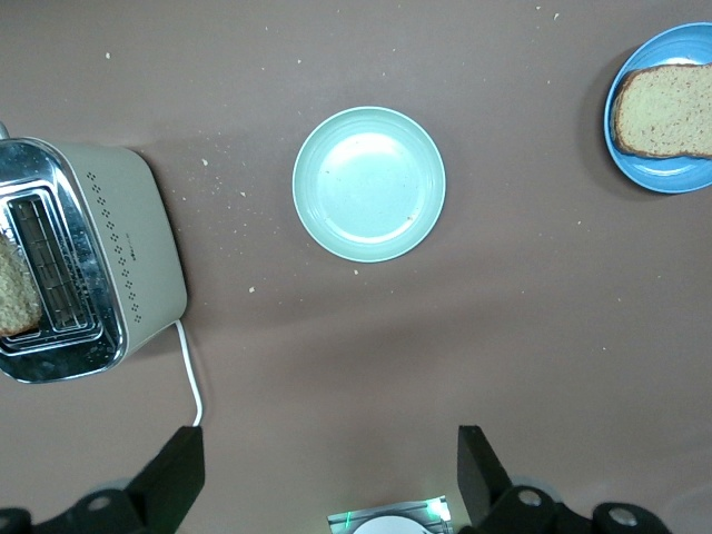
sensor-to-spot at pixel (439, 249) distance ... 23.6 inches.
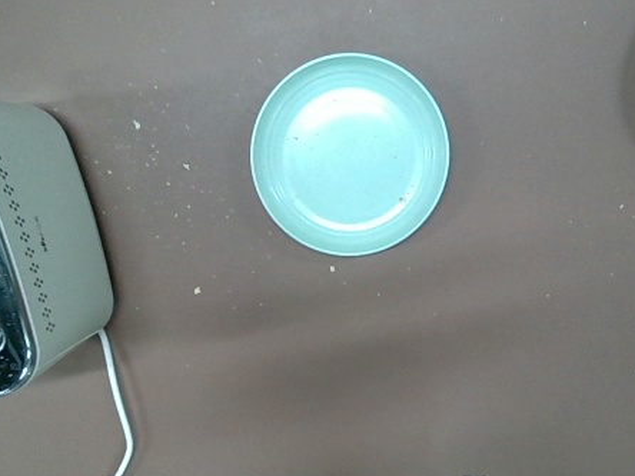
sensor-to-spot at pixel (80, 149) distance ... 23.5 inches.
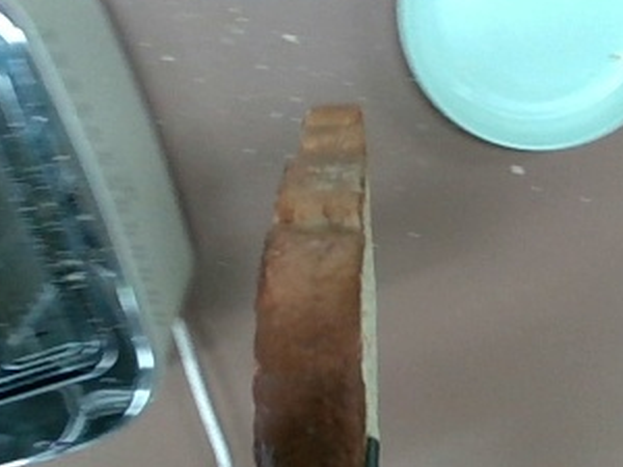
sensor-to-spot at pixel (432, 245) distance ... 23.3 inches.
